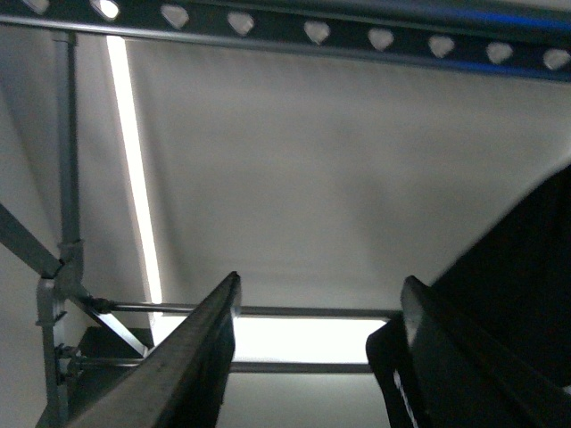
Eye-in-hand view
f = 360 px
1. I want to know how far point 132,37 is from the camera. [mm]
275
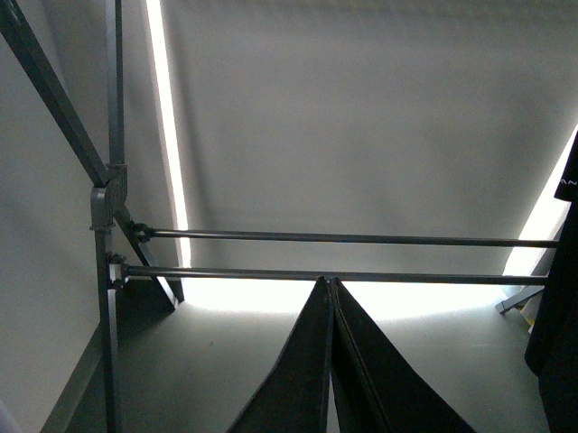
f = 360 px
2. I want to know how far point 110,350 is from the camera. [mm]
967
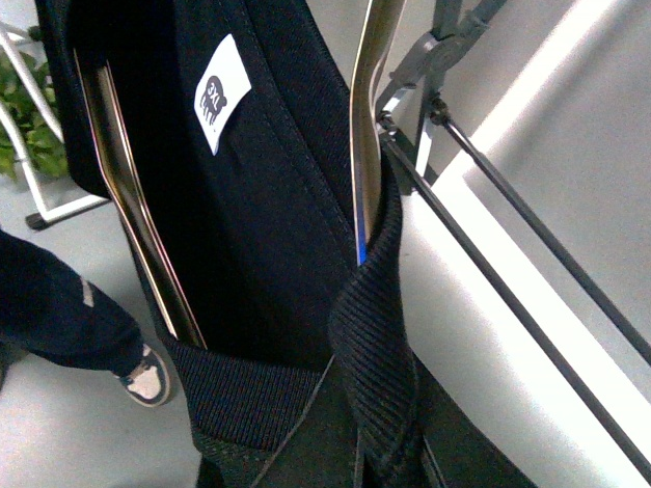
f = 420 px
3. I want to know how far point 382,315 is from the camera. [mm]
67
